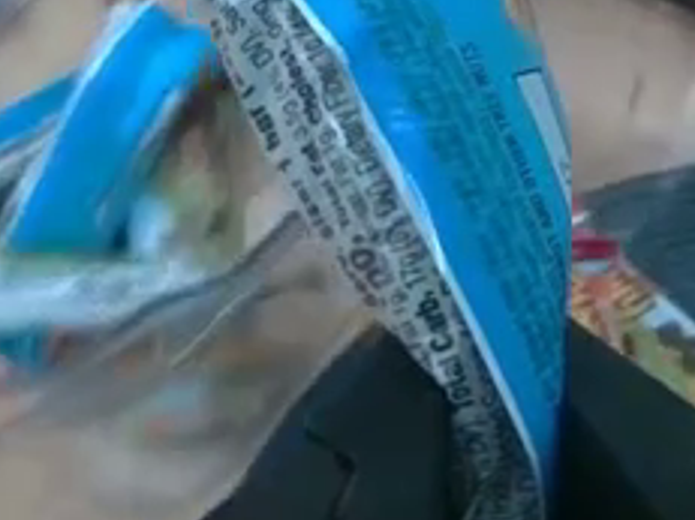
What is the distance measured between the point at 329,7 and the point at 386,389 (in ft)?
0.110

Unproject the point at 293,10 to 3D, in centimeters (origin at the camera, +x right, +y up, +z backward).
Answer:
(-0.5, 2.2, -8.5)

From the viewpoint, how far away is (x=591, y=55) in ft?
1.149

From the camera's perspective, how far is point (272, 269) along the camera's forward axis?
0.981ft

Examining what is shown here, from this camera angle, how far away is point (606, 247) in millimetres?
282

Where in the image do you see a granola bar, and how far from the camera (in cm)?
(380,85), 8.4 cm

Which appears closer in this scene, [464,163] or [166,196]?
[464,163]

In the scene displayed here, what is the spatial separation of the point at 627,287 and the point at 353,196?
8.00 inches

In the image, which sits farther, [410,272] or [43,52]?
[43,52]

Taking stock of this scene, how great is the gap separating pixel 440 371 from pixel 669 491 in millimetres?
22

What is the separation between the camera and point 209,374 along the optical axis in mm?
292

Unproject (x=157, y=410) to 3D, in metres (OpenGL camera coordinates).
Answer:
(-0.054, -0.042, -0.286)

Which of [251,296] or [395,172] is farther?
[251,296]

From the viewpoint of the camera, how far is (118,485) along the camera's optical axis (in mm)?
276

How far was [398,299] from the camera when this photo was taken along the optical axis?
0.085 metres

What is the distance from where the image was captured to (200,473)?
0.277 m

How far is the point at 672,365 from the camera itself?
261mm
